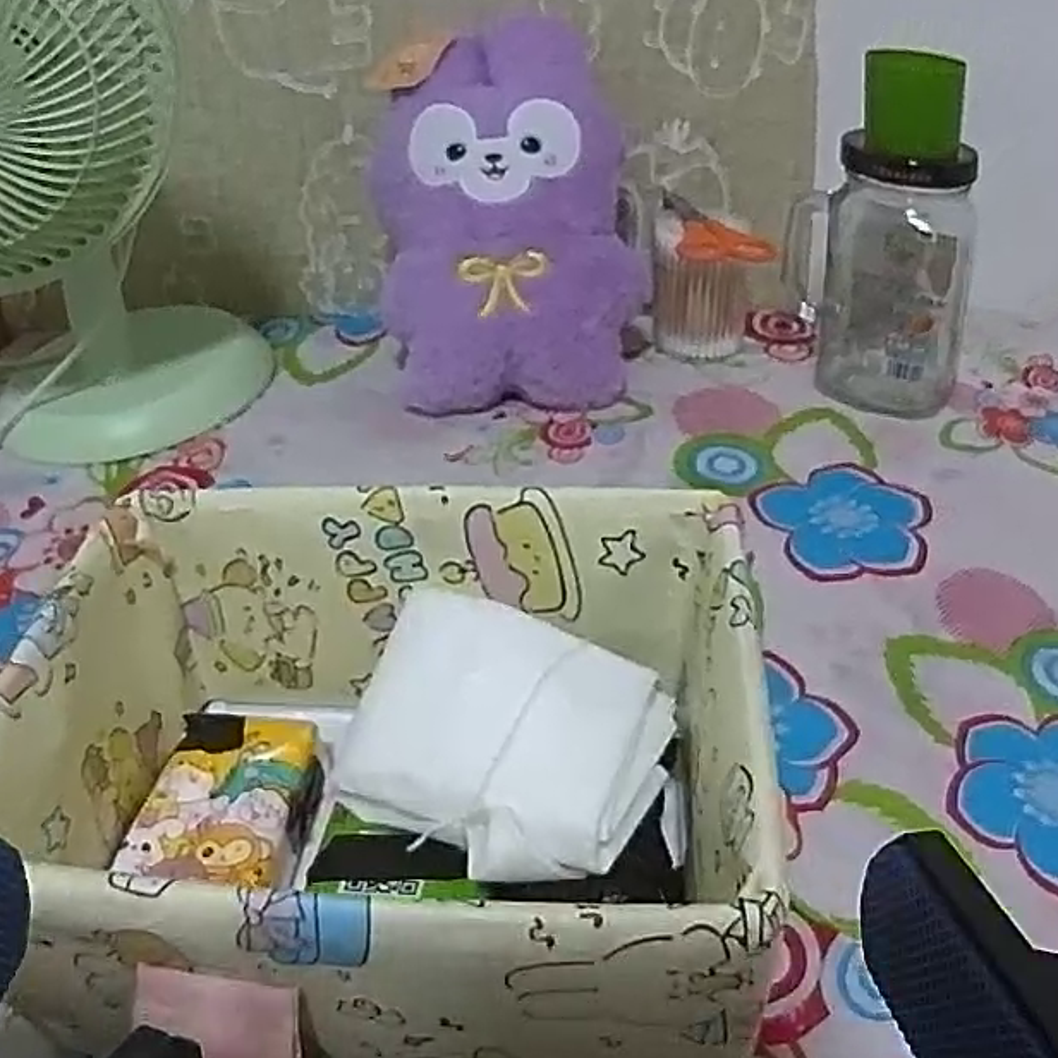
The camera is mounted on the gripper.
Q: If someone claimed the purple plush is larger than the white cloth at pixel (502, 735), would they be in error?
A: No
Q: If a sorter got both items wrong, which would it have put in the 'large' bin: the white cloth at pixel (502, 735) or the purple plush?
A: The white cloth
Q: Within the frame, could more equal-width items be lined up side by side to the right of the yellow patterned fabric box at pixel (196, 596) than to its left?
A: Yes
